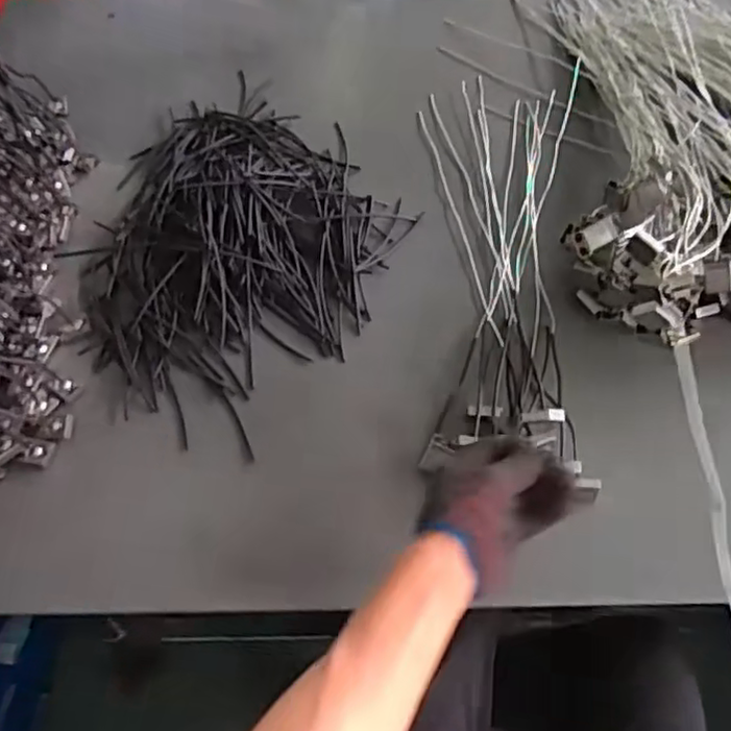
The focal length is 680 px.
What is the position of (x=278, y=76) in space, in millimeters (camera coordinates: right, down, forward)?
(-132, -439, 1033)

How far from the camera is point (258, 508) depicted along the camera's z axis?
696 mm

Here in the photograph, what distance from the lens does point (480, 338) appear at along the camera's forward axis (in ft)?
2.480

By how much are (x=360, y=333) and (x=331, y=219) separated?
168mm

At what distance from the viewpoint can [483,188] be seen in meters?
0.886

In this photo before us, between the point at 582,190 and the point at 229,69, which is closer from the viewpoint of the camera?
the point at 582,190

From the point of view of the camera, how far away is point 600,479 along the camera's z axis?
645mm

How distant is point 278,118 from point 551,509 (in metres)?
0.671

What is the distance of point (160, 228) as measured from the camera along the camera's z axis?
846 mm

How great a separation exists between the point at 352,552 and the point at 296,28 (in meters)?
0.871

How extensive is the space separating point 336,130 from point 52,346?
47.8 cm

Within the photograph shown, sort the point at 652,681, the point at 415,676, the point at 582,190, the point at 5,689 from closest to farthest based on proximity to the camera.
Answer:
the point at 415,676
the point at 652,681
the point at 582,190
the point at 5,689

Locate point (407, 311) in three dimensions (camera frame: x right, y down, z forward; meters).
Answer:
(0.048, -0.063, 0.788)

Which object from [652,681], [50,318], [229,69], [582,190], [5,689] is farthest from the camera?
[5,689]

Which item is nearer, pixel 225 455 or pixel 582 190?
pixel 225 455

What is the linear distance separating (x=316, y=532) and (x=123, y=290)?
377 mm

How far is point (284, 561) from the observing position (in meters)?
0.672

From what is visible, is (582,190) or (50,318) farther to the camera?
(582,190)

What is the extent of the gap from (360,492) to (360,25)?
2.690ft

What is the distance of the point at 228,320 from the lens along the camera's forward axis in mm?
781

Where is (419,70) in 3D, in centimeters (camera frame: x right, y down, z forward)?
(8.4, -45.6, 105.0)

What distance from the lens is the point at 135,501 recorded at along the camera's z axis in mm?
697

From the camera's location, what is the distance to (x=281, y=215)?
84.4 cm
